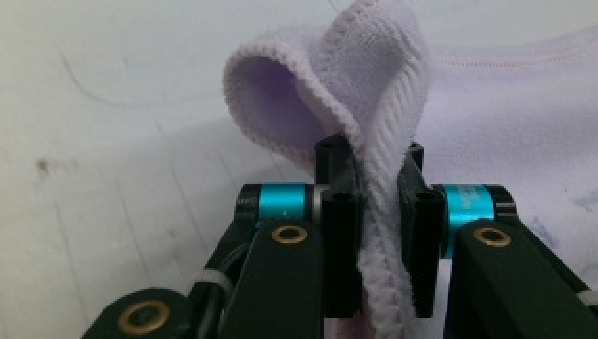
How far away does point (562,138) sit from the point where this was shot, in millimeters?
186mm
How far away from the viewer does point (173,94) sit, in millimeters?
182mm
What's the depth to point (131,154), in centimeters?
16.3cm
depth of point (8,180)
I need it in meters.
0.147m
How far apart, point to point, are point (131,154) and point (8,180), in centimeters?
3.9cm
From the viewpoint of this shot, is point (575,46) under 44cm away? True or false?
True
